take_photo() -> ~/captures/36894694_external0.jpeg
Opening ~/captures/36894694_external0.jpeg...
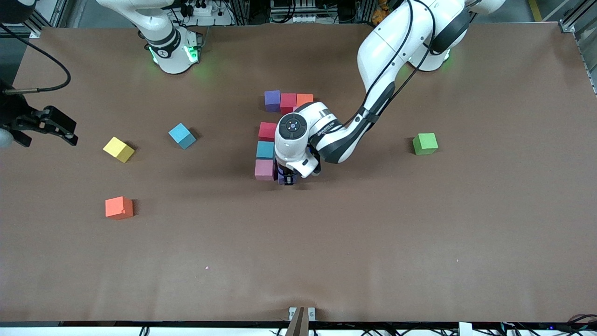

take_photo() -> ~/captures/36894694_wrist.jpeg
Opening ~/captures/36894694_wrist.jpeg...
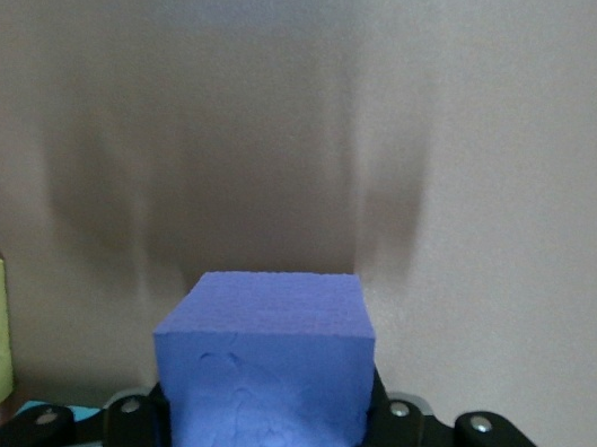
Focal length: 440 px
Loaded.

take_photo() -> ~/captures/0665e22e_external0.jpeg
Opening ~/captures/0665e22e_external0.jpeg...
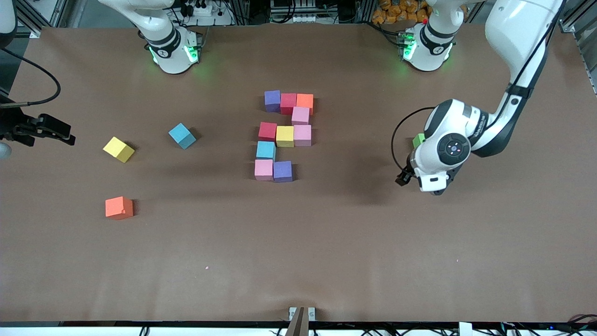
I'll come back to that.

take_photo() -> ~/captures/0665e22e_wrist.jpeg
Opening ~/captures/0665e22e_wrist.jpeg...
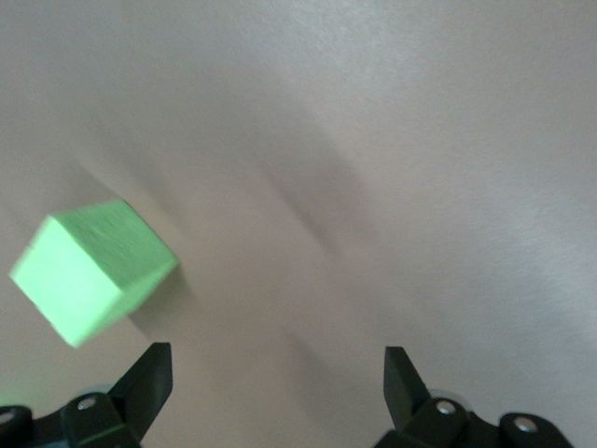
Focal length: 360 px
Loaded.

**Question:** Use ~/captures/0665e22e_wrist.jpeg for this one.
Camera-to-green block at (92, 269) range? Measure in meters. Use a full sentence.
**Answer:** The camera's distance to the green block at (92, 269) comes out to 0.208 m.

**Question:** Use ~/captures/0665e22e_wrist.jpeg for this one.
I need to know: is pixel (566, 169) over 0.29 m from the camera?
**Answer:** No.

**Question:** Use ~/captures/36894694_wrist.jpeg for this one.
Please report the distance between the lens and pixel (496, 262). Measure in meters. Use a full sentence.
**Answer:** Pixel (496, 262) sits 0.174 m from the camera.

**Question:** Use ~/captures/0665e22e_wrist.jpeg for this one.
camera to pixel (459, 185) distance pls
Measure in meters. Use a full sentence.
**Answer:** The camera is separated from pixel (459, 185) by 0.207 m.

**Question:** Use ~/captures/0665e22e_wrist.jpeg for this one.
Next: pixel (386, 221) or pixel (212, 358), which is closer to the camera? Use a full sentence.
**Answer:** Between pixel (386, 221) and pixel (212, 358), the one that comes first in depth is pixel (386, 221).

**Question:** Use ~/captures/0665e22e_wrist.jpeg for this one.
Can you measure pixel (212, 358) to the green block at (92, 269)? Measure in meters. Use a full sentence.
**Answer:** The green block at (92, 269) lies at a distance from pixel (212, 358) of about 0.115 m.

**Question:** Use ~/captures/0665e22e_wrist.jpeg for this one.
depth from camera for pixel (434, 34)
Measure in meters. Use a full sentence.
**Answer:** Pixel (434, 34) sits 0.191 m from the camera.

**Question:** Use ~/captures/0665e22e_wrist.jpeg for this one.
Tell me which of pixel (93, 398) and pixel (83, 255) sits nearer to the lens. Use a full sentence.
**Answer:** Looking at pixel (93, 398) and pixel (83, 255), the camera sits closer to pixel (93, 398).

